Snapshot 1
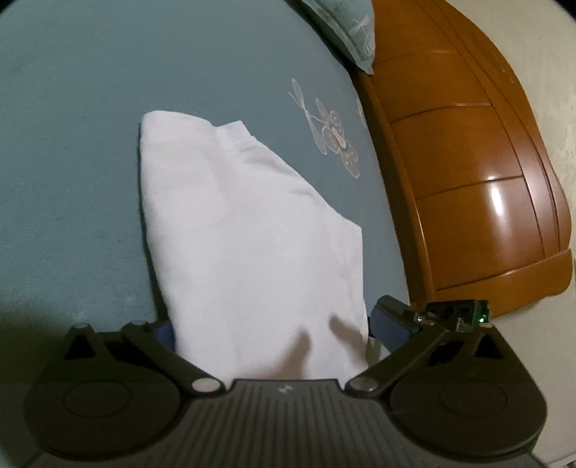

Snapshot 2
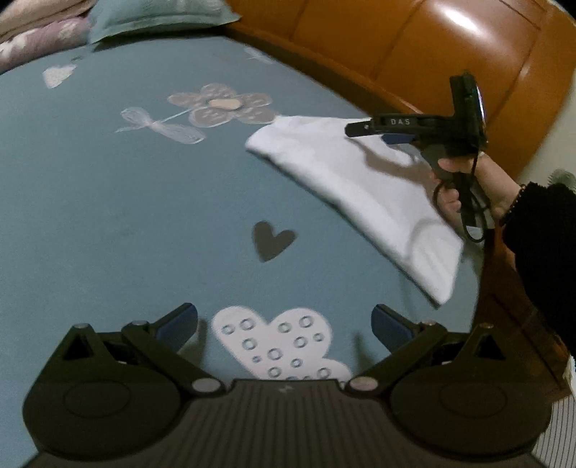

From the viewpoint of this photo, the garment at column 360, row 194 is 10in away.
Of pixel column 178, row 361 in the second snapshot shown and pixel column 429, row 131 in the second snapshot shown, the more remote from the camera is pixel column 429, row 131 in the second snapshot shown.
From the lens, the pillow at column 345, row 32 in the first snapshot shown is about 22in away.
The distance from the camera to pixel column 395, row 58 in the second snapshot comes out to 16in.
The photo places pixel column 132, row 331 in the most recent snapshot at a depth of 3in.
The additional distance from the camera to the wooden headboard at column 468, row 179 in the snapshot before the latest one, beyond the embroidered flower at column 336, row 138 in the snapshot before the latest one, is 7in.
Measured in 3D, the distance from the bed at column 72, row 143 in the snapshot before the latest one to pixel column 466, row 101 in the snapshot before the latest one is 35in.
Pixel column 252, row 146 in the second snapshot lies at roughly 10in from the camera.
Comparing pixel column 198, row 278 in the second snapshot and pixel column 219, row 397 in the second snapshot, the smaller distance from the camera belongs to pixel column 219, row 397 in the second snapshot.
